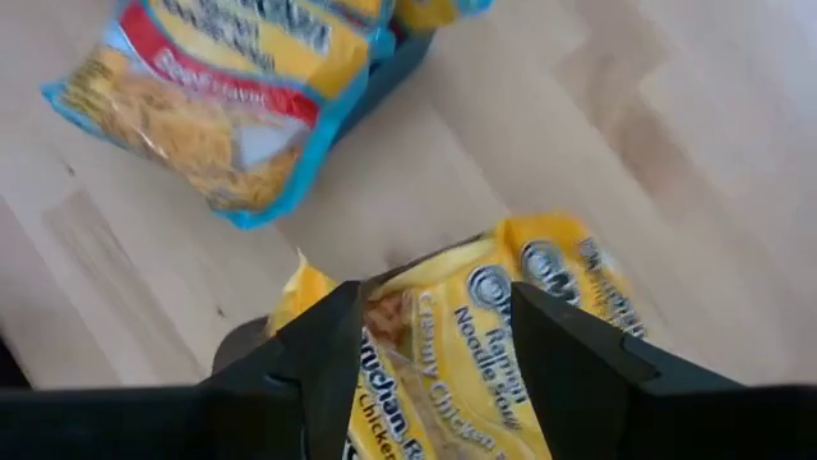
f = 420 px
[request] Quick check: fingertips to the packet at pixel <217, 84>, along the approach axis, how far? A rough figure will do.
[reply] 10 cm
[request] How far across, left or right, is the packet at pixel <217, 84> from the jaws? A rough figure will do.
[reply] 10 cm left
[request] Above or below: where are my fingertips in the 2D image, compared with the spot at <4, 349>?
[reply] above
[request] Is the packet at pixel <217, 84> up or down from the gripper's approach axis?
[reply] up
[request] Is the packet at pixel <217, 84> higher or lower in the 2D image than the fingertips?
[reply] higher
